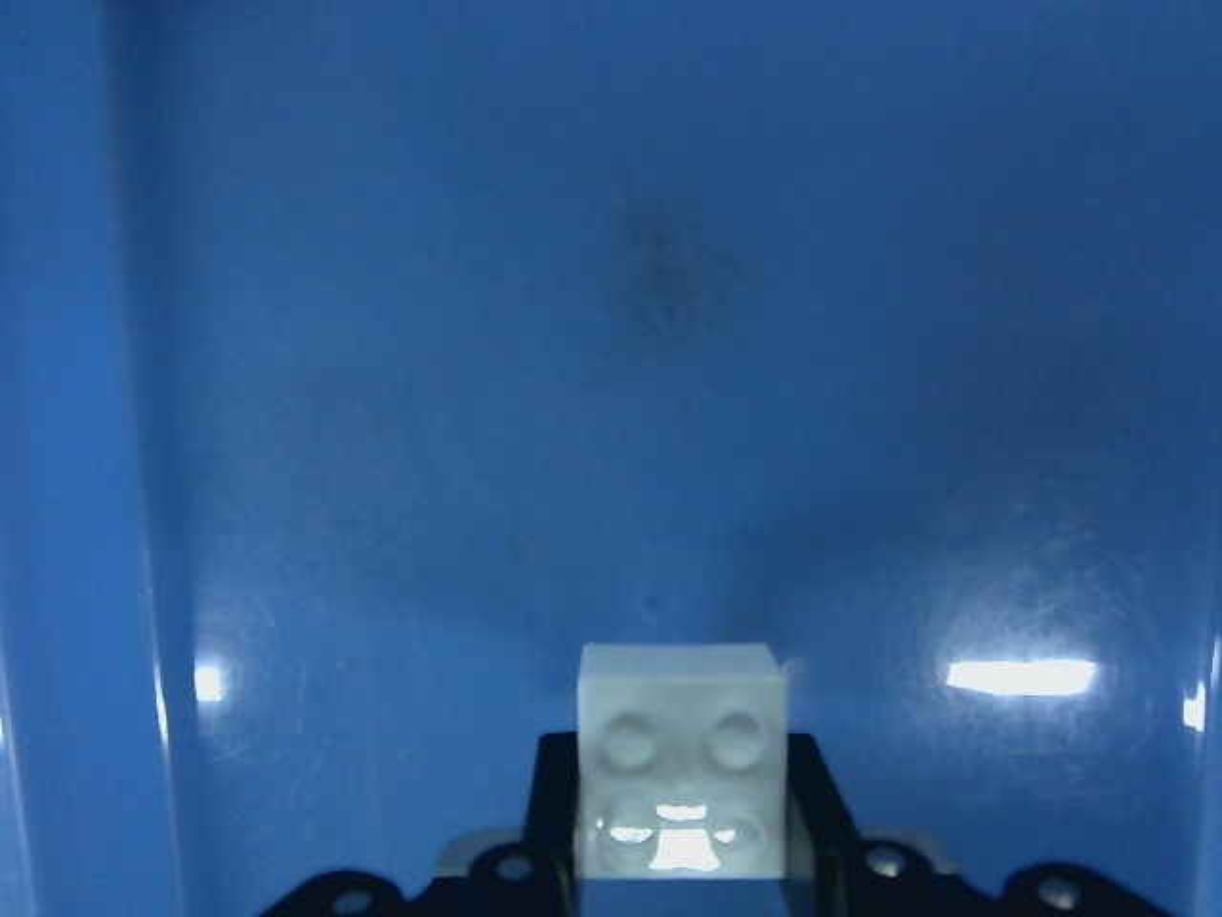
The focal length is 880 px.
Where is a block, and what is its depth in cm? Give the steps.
Location: (680, 725)
Edges: (680, 646), (680, 877)
Size in pixels = 877 - 646 = 231 px
Physical size ≈ 3.5 cm
Depth = focal length * physical size / size in pixels = 880 * 3.5 / 231 = 13.3 cm
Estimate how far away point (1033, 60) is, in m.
0.154
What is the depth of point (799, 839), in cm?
13.1
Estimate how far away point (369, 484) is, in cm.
17.5
